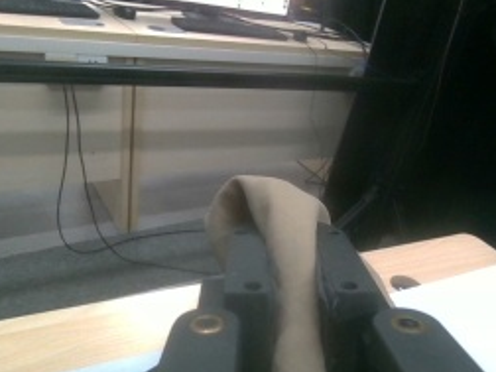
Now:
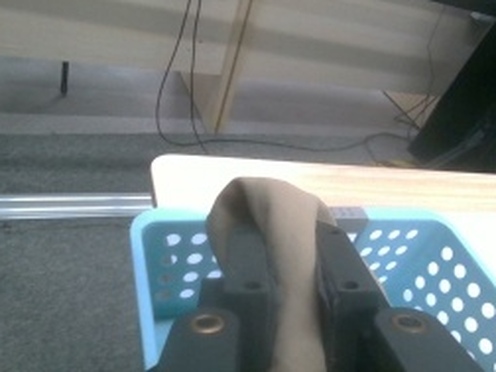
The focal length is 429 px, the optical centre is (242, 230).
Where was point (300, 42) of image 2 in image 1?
[191, 135]
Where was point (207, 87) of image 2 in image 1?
[112, 190]
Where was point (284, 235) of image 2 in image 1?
moved
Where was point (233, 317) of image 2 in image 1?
on the gripper
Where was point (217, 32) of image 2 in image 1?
[108, 142]
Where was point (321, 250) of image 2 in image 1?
on the gripper
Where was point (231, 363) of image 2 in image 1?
on the gripper
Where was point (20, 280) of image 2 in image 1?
out of view
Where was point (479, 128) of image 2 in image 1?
[372, 183]
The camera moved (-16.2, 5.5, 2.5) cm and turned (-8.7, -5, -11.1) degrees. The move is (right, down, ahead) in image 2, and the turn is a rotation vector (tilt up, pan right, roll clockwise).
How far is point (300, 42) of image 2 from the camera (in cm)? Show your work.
Match in image 1: (191, 135)
Lens distortion: small
Without the rotation = (191, 135) rotated by (8.7, 5, 11.1) degrees = (253, 60)
Parallax in x = 253 − 300 = -47 px
Pixels from centre = 253 − 242 = 11 px
Depth = (focal length × move right − pixels from centre × move ahead) ÷ parallax = (429 × (-16.2) − 11 × 2.5) ÷ (-47) = (-6949.8 − 27.5) ÷ (-47) = -6977.3 ÷ (-47) = 148.5 cm
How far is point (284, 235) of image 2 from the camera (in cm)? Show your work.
Match in image 1: it moved, so can't triangulate
Depth by eye ≈ 9.7 cm
